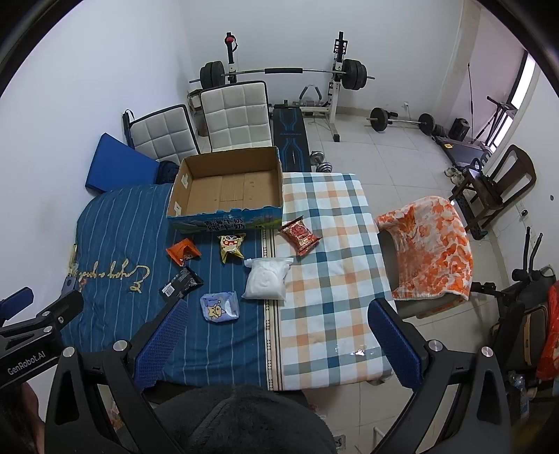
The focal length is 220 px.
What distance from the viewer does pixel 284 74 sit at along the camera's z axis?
1.71 meters

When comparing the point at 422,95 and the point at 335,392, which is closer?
the point at 335,392

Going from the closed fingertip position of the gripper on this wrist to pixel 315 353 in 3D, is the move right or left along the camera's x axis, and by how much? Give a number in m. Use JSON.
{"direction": "right", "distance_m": 0.093}

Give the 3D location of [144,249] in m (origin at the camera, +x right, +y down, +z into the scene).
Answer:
(-0.444, 0.043, 0.620)

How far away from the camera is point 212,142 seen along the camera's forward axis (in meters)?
1.25

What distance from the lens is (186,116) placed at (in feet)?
3.19

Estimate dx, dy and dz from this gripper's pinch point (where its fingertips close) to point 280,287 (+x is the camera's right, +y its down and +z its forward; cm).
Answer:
(0.6, 8.8, 38.8)

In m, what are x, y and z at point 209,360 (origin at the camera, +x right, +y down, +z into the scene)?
(-0.175, 0.315, 0.467)

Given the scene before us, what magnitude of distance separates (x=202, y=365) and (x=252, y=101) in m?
1.28

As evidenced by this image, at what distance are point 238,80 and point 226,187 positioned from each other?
5.760 feet

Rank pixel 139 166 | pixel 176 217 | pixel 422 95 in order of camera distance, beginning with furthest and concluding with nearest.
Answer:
pixel 422 95
pixel 139 166
pixel 176 217

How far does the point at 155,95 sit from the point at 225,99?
64.5 centimetres

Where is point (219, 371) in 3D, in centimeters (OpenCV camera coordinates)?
(-14.7, 33.9, 45.1)

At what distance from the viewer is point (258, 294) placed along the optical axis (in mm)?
518

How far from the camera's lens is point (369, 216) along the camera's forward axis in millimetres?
652

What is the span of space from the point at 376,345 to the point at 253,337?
0.32 meters

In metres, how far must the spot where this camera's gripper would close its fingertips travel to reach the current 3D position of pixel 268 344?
0.43

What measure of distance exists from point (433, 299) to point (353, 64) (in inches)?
74.28

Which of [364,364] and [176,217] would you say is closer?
[364,364]

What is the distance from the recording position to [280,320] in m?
0.52

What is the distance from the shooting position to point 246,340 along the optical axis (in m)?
0.50

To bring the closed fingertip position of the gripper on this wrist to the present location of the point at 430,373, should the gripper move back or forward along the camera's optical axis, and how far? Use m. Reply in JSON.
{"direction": "back", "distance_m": 0.078}

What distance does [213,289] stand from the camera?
0.56 meters

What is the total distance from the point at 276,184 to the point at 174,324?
0.66 meters

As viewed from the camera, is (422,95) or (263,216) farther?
(422,95)

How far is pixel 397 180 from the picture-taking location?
169.9 centimetres

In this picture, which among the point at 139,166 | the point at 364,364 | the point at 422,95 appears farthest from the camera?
the point at 422,95
